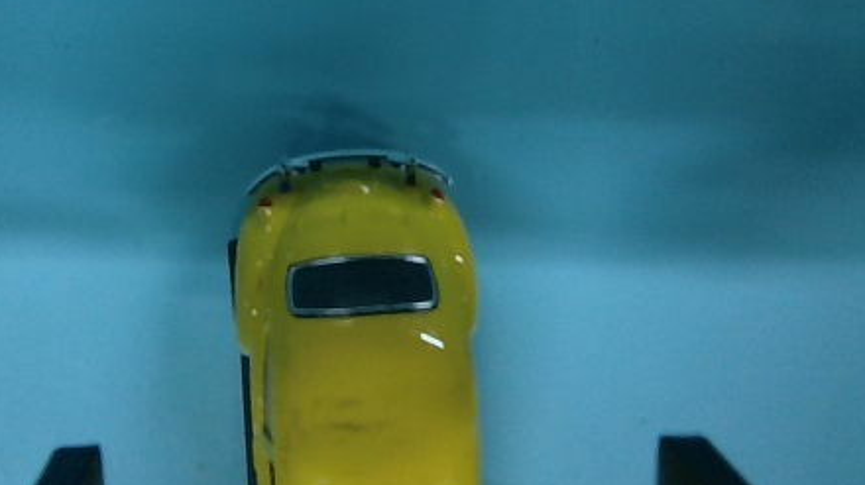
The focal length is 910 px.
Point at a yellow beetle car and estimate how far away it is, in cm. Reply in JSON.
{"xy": [348, 252], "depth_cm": 15.8}
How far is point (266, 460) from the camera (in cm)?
16.0
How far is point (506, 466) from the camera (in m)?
0.19
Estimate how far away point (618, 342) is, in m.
0.19
